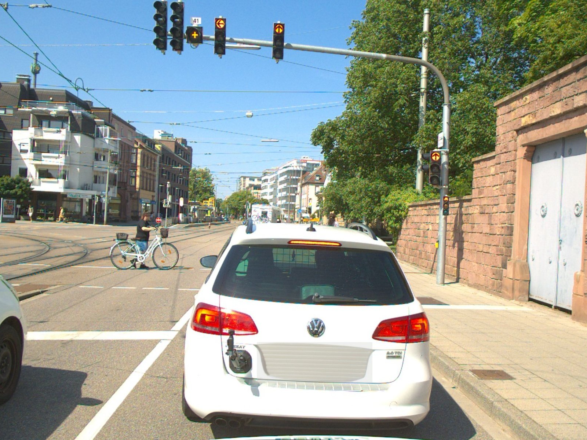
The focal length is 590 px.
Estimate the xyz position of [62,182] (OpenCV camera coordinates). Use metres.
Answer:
(-26.52, -4.17, 67.92)

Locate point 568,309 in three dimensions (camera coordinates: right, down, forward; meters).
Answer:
(4.75, 1.47, 10.27)

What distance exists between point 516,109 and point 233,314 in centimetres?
946

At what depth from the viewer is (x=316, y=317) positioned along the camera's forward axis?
3.60 meters

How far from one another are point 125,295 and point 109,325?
3061mm

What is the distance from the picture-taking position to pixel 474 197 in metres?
14.3

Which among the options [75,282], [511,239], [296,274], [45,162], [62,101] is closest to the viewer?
[296,274]

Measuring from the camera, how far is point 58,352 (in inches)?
253

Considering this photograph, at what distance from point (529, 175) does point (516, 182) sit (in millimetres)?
332

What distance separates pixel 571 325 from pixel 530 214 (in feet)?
11.5

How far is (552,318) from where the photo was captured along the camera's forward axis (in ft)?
30.1

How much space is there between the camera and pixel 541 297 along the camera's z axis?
1107cm

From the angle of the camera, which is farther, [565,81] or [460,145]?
[460,145]

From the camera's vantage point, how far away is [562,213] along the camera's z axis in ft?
34.0

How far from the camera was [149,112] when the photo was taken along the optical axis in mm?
41979

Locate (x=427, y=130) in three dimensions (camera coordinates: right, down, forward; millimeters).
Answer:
(6087, -3874, 26808)

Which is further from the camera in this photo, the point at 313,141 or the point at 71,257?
the point at 313,141

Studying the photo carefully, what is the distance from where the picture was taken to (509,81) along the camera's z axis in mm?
23684

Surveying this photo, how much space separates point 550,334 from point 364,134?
18601 mm

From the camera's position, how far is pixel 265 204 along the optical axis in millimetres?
63727

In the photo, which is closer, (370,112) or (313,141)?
(370,112)

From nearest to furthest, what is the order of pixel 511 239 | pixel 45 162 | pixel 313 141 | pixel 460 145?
pixel 511 239, pixel 460 145, pixel 313 141, pixel 45 162

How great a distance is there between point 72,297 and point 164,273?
4.42 meters
